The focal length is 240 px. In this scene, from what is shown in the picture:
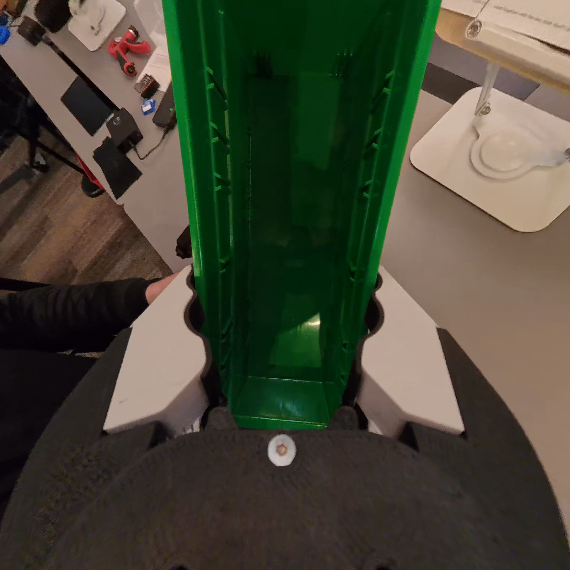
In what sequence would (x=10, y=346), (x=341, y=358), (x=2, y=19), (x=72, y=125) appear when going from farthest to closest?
(x=2, y=19)
(x=72, y=125)
(x=10, y=346)
(x=341, y=358)

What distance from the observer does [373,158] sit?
0.121 meters

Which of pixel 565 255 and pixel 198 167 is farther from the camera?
pixel 565 255

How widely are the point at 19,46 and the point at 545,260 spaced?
171.5cm

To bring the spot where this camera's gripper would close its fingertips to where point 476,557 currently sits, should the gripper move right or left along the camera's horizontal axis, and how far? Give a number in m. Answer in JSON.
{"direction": "right", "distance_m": 0.029}

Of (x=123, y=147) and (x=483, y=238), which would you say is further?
(x=123, y=147)

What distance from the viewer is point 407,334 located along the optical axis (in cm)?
8.3

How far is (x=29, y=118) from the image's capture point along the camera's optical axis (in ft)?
5.002

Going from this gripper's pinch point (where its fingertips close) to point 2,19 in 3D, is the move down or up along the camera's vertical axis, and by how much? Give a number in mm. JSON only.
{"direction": "up", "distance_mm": 1068}

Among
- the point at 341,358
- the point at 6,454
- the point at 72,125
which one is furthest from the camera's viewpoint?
the point at 72,125

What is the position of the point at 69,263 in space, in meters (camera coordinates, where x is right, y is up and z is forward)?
(-1.470, 0.147, 1.632)

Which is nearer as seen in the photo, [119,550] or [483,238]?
[119,550]

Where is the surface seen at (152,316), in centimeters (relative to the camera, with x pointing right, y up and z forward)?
(-5.0, -1.2, 8.9)

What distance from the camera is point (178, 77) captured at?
0.095 m

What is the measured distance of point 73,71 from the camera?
30.43 inches

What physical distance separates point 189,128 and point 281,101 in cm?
9.7

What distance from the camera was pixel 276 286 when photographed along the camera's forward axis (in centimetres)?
19.8

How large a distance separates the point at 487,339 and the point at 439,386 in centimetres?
37.0

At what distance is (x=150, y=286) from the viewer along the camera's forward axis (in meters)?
0.373

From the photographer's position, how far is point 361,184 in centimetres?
13.4

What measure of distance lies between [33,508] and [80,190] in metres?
2.323

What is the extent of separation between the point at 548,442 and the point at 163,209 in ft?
2.523

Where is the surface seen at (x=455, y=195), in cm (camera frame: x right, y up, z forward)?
(27.3, 14.4, 38.3)

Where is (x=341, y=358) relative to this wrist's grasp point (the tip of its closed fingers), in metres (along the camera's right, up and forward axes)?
(0.036, -0.063, 0.004)

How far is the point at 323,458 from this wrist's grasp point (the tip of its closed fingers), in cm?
11.6

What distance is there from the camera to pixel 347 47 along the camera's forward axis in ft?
0.461

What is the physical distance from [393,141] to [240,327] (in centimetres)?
14.8
